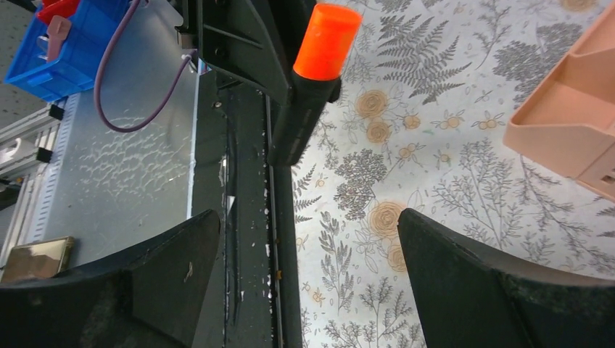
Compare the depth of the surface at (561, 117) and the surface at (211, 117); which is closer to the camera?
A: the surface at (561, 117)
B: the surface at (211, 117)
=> A
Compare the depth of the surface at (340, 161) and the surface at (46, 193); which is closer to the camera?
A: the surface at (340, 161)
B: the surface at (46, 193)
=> A
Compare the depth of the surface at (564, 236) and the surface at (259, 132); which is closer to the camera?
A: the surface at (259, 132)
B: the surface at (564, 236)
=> B
